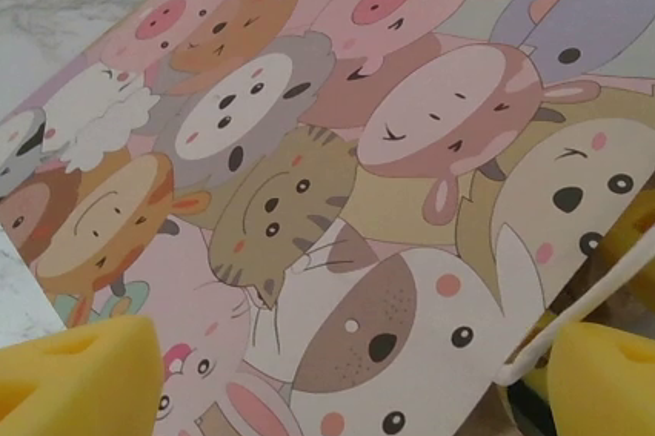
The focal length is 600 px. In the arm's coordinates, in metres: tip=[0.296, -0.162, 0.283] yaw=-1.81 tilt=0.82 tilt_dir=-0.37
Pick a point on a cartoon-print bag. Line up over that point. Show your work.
Cartoon-print bag: pixel (342, 158)
Spot straight below the gripper: (328, 353)
Offset right in the picture ≈ 0.006 m
Offset up in the picture ≈ 0.057 m
Picture right, in the arm's axes = (cos(yaw), sin(yaw)) = (cos(-1.81), sin(-1.81)) = (-0.237, -0.972)
Picture up, in the arm's axes = (-sin(yaw), cos(yaw)) = (0.972, -0.237)
Move = offset right · picture right + offset up · picture up = 0.006 · (-0.237, -0.972) + 0.057 · (0.972, -0.237) = (0.054, -0.019) m
Target = tip + move = (0.296, -0.162) + (0.054, -0.019) = (0.350, -0.181) m
Distance to move = √(0.054² + (-0.019)²) = 0.057 m
Lined up before the move (within 0.02 m)? 0.057 ≥ 0.02, so no
